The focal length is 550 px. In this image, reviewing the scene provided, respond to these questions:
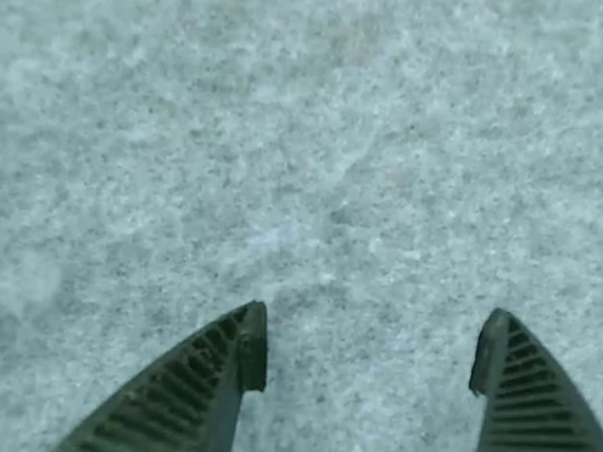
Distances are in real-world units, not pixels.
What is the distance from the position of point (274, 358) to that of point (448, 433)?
0.044m

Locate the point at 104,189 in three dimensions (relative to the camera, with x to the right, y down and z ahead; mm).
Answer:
(-45, -8, 126)

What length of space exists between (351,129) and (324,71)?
1.5 centimetres

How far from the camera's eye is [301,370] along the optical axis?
0.128m

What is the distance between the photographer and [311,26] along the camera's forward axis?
0.132m

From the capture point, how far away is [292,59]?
13.1 centimetres

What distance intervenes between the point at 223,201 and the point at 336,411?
5.5 centimetres

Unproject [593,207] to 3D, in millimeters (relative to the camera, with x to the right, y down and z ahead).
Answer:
(72, -4, 135)

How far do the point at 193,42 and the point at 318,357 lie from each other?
0.261 feet

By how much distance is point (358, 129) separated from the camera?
131mm

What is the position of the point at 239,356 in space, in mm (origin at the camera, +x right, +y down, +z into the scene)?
(-12, 25, 107)

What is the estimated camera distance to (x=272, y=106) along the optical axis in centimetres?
13.0

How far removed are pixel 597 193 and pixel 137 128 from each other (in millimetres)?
112

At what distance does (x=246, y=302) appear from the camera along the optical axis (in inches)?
5.02

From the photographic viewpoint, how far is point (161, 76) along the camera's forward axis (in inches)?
5.05

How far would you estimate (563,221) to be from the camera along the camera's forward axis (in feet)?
0.441

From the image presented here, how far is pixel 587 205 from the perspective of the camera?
135 mm
